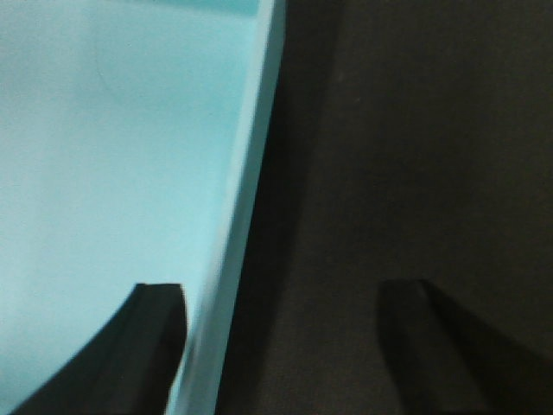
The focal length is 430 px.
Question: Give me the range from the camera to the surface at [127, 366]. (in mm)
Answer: I'd say 78 mm.

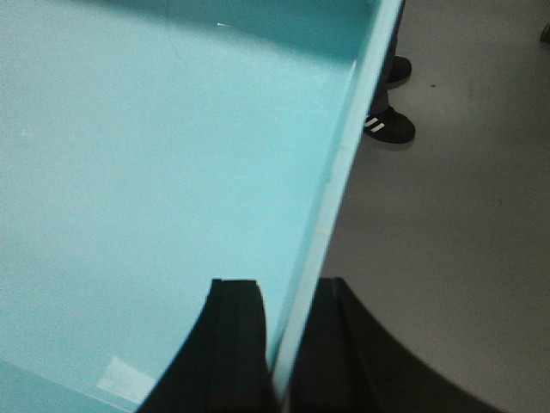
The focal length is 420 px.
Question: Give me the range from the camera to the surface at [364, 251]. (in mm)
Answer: I'd say 1276 mm.

